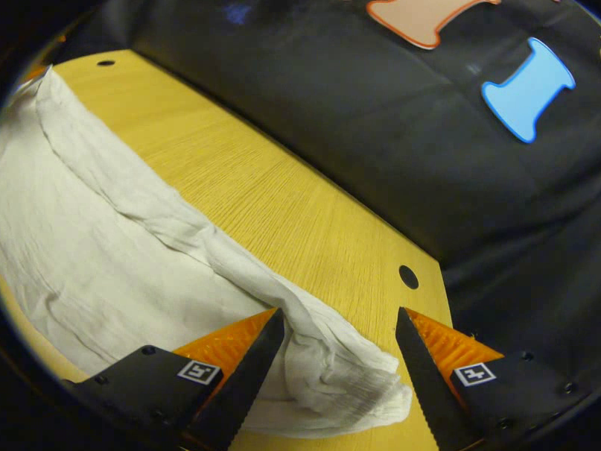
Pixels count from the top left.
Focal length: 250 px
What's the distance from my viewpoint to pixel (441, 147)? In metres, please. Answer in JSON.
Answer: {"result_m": 0.359}
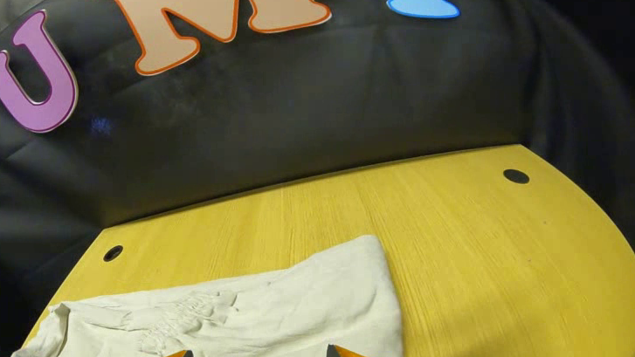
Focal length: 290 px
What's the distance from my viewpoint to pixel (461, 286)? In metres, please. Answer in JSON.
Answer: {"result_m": 0.269}
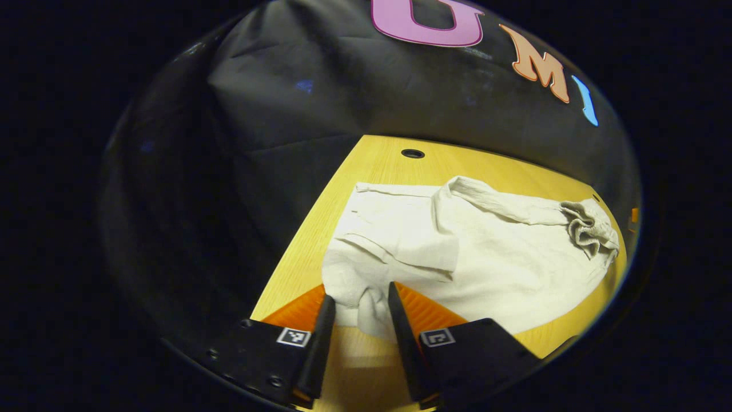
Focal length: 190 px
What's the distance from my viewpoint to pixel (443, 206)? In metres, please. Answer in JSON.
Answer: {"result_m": 0.185}
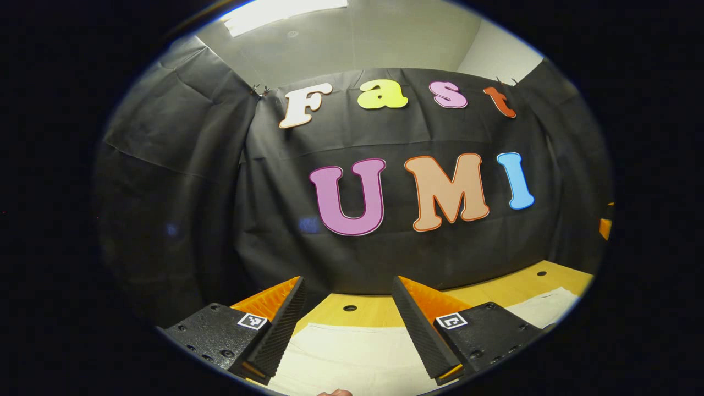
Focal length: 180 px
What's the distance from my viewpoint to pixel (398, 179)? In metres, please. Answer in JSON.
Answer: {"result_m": 0.625}
